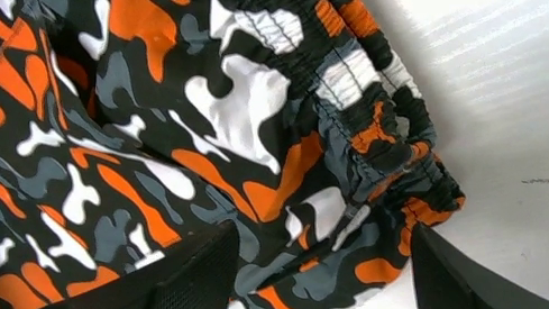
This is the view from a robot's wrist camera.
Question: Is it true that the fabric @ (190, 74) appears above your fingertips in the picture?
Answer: Yes.

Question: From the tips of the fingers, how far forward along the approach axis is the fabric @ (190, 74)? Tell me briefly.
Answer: The fabric is 4.3 centimetres ahead.

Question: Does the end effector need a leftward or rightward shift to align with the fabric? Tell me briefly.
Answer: From what I can see, left.

